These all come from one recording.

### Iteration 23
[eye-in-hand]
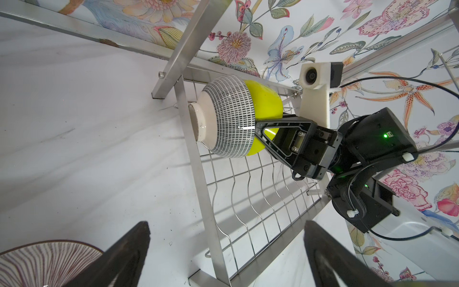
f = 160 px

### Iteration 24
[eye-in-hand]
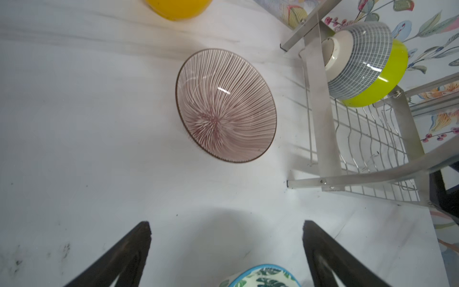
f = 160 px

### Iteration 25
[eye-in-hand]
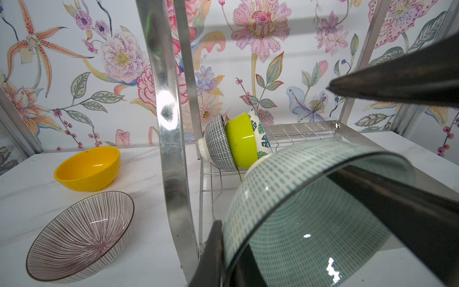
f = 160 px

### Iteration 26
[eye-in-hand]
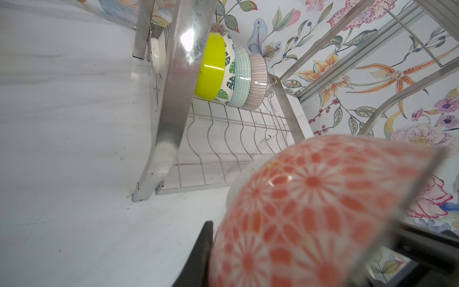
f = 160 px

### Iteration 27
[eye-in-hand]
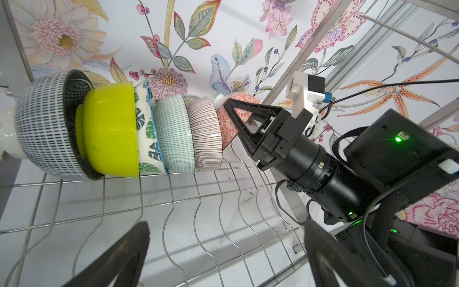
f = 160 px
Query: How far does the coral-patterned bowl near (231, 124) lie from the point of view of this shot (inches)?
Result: It's roughly 9.1 inches from the lens.
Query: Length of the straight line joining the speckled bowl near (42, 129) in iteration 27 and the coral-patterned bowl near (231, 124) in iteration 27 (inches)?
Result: roughly 7.3 inches
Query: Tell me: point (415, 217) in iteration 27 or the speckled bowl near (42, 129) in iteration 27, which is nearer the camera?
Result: The speckled bowl near (42, 129) in iteration 27 is closer.
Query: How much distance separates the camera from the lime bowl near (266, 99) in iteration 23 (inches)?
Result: It's about 8.6 inches away.
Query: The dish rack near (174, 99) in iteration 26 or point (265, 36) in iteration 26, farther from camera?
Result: Point (265, 36) in iteration 26 sits farther back.
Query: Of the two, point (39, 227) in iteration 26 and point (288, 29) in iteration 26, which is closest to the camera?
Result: The closer one is point (39, 227) in iteration 26.
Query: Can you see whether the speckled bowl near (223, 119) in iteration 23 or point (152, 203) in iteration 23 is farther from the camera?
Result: Probably point (152, 203) in iteration 23.
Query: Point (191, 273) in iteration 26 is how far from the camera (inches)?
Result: It's 2.3 inches away.
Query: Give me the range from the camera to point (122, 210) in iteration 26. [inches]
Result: Somewhere near 8.3 inches.
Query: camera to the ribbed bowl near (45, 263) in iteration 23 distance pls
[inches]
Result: Maybe 5.2 inches.
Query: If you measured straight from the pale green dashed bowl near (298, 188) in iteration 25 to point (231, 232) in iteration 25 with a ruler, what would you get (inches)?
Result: They're about 1.3 inches apart.
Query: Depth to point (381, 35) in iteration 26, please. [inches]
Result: Roughly 20.4 inches from the viewpoint.
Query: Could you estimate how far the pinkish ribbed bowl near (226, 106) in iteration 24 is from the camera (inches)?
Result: Depth: 8.3 inches.
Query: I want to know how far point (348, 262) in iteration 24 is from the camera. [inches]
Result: I'd estimate 2.5 inches.
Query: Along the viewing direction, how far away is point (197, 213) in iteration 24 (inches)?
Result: Roughly 6.9 inches from the viewpoint.
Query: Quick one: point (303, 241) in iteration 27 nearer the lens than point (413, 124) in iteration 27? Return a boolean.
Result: false
